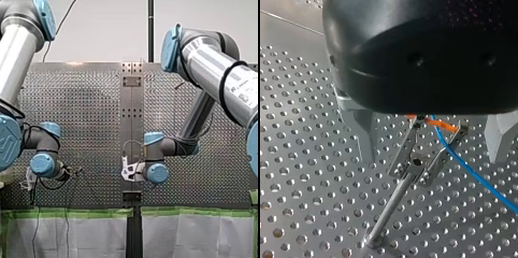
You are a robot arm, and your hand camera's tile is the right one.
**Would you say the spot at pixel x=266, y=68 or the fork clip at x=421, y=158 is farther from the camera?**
spot at pixel x=266, y=68

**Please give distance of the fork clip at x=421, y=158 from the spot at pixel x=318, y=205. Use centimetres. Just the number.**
13.5

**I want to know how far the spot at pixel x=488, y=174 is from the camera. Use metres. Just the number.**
0.398

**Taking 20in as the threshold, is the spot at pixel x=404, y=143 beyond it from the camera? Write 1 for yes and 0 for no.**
0

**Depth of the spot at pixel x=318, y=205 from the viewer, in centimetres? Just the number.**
31.0

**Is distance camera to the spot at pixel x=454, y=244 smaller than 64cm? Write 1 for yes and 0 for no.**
1

